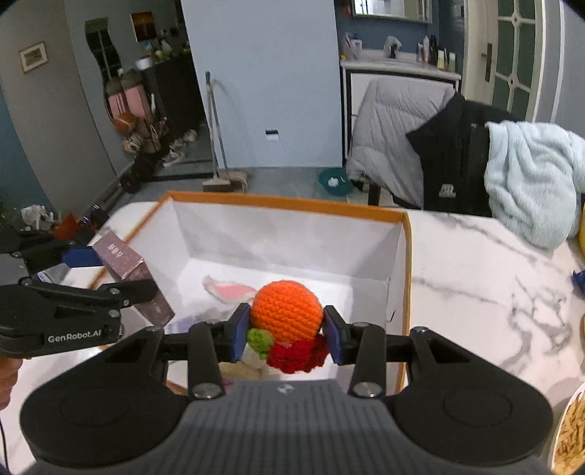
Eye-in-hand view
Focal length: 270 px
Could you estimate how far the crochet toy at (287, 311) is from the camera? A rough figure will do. 12 centimetres.
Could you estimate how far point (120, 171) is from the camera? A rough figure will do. 226 centimetres.
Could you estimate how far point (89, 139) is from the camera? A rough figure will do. 181 centimetres.
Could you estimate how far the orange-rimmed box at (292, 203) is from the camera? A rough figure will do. 29 centimetres.
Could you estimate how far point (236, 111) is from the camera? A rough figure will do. 164 centimetres.
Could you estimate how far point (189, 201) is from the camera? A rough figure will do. 33 centimetres.
